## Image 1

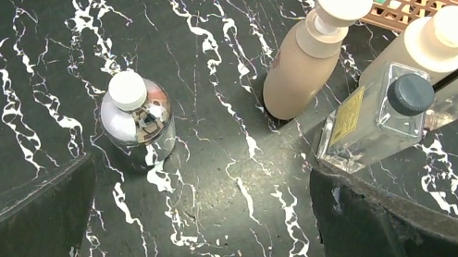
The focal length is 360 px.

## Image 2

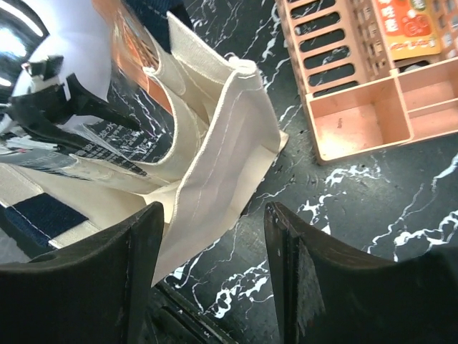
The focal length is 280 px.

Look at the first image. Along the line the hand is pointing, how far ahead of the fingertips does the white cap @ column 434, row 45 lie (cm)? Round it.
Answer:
Depth-wise, along the approach, the white cap @ column 434, row 45 lies in front of the fingers by 22 cm.
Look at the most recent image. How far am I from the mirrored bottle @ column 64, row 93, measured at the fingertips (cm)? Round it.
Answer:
The gap between the jaw tips and the mirrored bottle @ column 64, row 93 is about 9 cm.
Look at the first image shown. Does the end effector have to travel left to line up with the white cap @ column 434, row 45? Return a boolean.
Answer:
False
